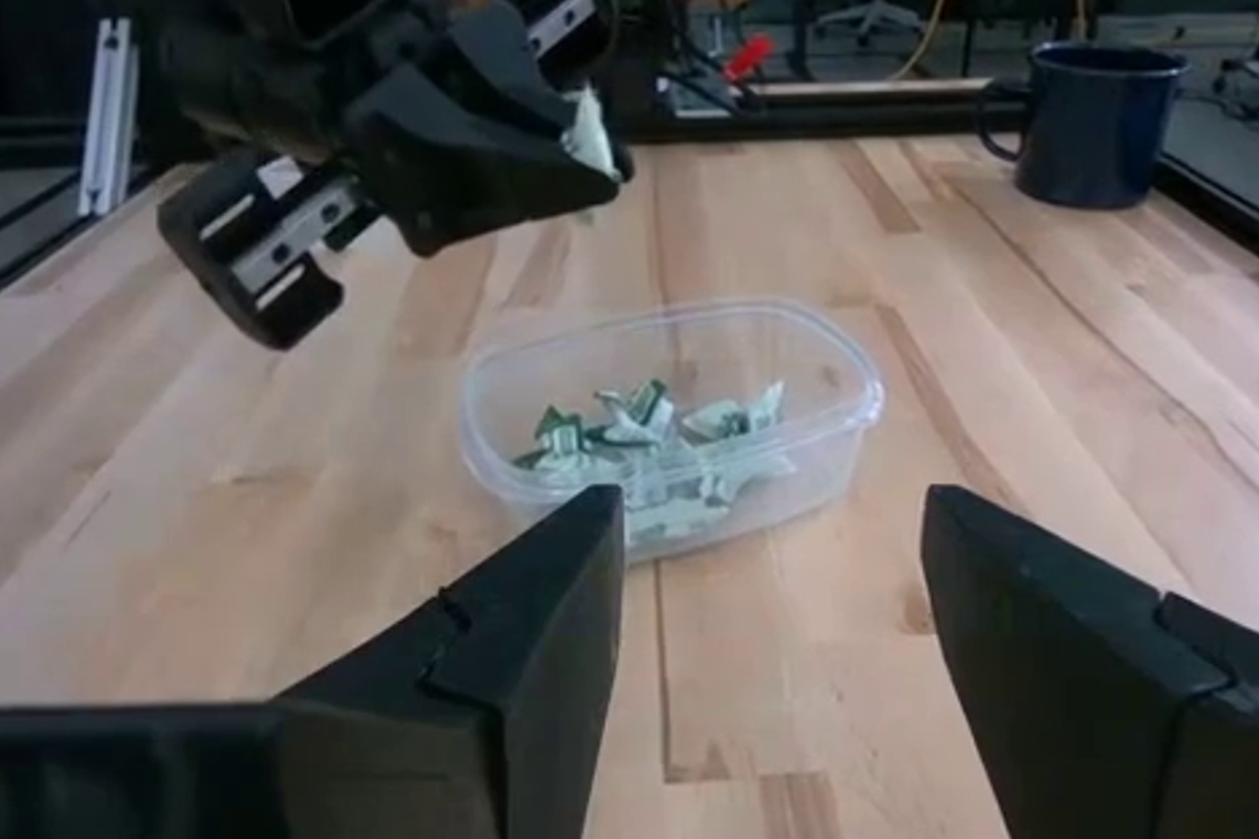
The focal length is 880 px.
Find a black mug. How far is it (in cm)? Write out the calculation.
Position in the image: (1101, 92)
Edge pixels: (1052, 203), (1091, 44)
Span in pixels = sqrt((1091 - 1052)^2 + (203 - 44)^2) = 164 px
Physical span: about 11.1 cm
Depth = focal length * physical span / span in pixels = 880 * 11.1 / 164 = 59.6 cm
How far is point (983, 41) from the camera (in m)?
3.595
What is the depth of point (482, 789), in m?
0.056
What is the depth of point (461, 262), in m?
0.514
